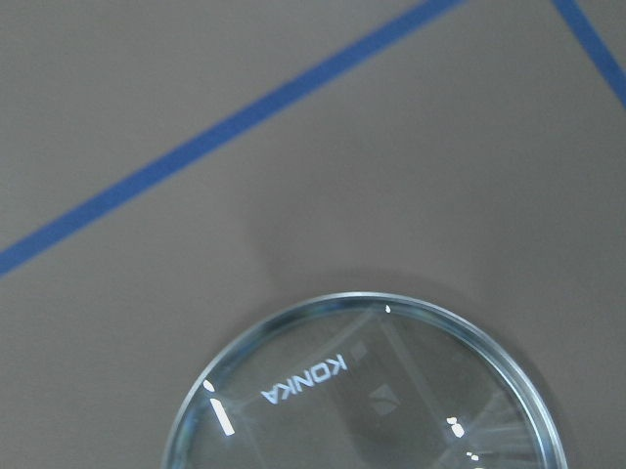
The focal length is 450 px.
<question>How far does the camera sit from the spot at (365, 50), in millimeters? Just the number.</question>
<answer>220</answer>
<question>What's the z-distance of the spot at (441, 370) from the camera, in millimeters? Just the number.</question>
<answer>208</answer>
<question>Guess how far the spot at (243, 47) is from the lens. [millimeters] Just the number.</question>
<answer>219</answer>
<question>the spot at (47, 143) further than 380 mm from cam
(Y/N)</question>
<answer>N.</answer>
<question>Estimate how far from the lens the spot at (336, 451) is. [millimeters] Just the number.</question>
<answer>205</answer>
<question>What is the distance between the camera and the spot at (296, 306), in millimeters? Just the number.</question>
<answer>209</answer>
